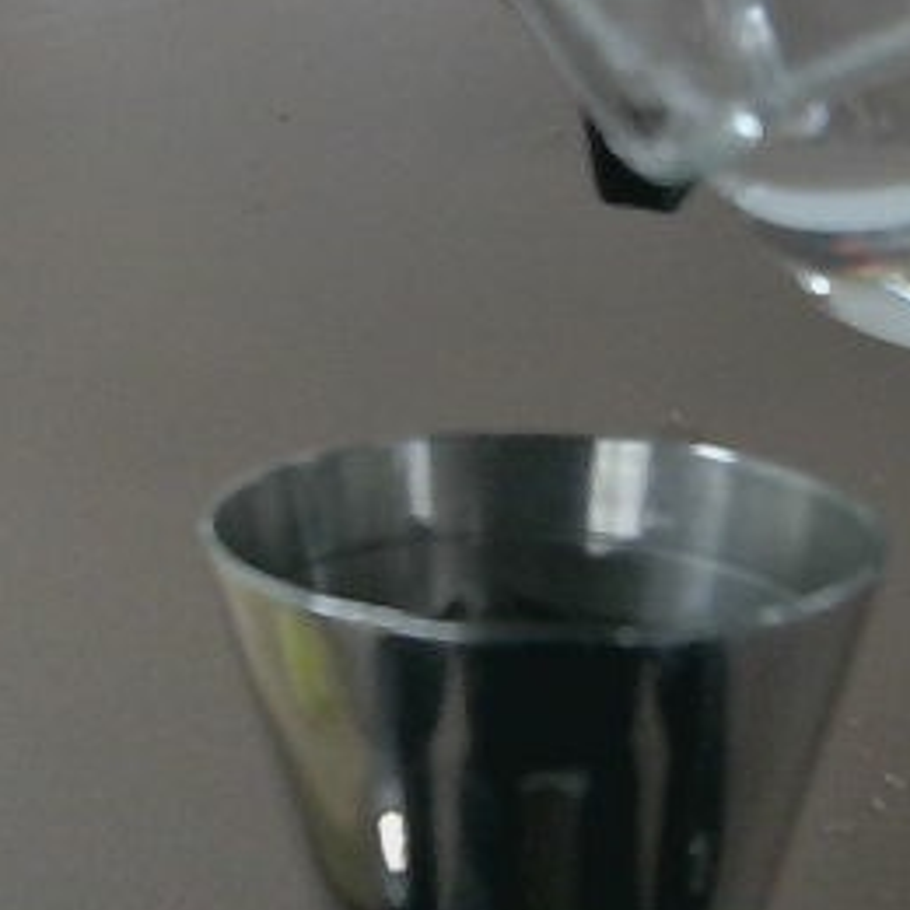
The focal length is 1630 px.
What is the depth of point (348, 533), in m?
0.130
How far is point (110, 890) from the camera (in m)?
0.304
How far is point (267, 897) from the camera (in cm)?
29.9
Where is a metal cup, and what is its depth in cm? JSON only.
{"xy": [547, 663], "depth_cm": 9.4}
